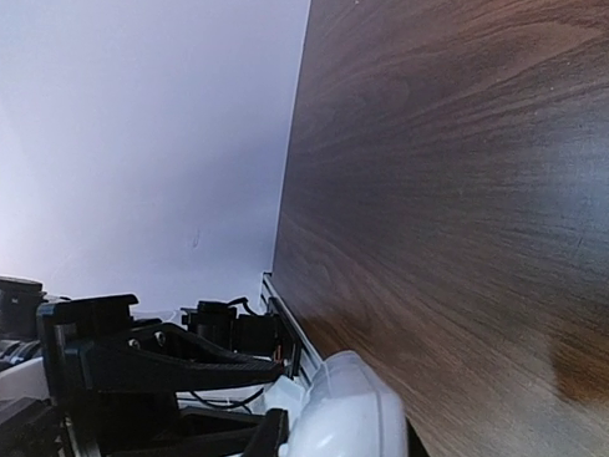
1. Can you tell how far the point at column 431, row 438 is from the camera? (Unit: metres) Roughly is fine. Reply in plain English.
Around 0.23 meters.
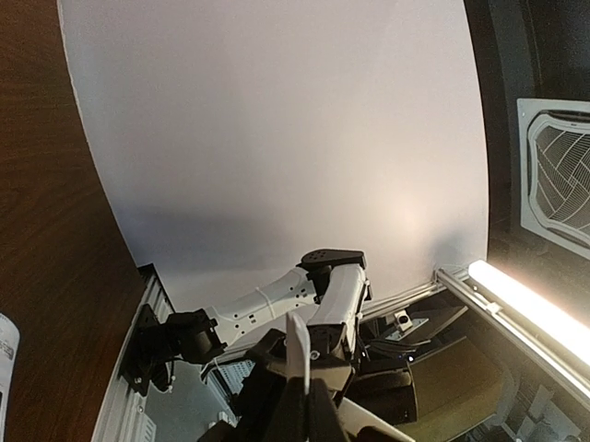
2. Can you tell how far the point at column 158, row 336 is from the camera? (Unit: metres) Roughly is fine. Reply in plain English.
Around 0.47 meters.
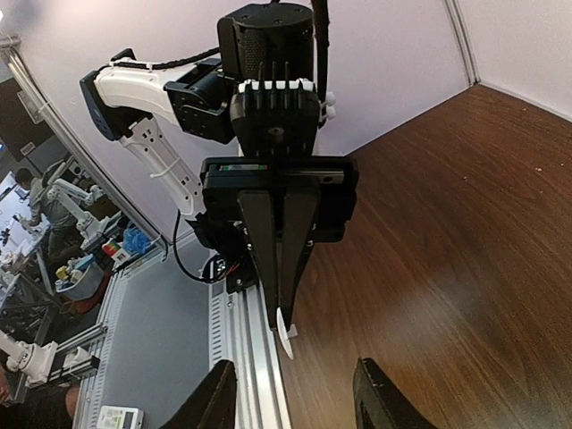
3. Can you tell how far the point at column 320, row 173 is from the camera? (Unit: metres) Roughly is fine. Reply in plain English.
Around 0.18 meters.
